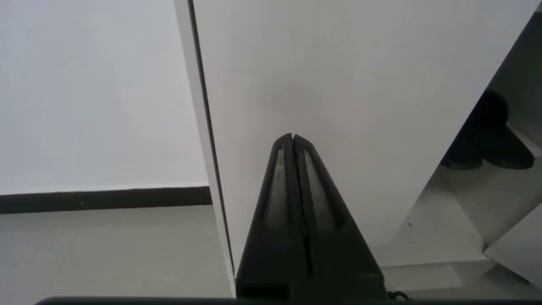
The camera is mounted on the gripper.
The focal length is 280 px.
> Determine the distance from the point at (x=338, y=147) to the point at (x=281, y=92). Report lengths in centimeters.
8.0 cm.
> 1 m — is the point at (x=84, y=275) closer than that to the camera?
Yes.
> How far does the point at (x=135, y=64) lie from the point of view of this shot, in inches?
19.4 in.
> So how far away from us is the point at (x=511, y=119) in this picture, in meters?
0.484 m.
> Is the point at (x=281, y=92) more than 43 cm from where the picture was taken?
No.
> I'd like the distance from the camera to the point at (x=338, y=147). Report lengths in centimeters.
24.6 cm.
